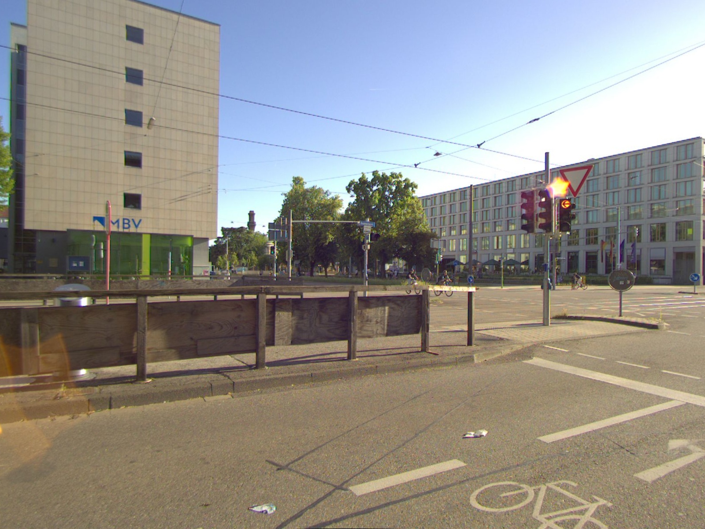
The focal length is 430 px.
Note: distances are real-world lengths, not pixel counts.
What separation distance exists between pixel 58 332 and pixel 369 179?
6398 centimetres

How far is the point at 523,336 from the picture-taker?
924cm

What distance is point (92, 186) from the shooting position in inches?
1348

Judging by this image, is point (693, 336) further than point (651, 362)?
Yes

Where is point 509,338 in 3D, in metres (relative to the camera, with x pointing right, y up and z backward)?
(3.16, -1.44, -8.77)

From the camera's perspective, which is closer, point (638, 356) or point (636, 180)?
point (638, 356)

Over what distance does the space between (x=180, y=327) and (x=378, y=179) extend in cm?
6116

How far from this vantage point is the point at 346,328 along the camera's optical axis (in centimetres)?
647

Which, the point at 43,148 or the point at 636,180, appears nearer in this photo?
the point at 43,148

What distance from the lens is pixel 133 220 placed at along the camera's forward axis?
35.7 metres

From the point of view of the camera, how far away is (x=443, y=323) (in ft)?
36.6

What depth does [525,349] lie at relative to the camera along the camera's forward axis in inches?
308

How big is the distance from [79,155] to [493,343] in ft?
119

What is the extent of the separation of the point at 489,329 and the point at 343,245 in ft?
207

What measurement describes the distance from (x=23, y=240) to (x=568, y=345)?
50.8m

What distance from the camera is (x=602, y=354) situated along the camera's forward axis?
772cm

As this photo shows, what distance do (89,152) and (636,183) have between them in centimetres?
8370

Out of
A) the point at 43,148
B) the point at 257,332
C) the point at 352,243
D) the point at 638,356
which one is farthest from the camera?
the point at 352,243

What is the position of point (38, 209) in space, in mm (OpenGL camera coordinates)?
(-23594, 3965, -32442)

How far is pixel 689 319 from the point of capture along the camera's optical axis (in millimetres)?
12926

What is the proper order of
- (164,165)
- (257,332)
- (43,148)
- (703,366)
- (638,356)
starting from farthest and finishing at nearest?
(164,165), (43,148), (638,356), (703,366), (257,332)

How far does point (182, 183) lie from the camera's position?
124 feet

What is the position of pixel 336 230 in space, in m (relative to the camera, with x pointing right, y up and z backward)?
(-2.59, 5.40, -71.19)
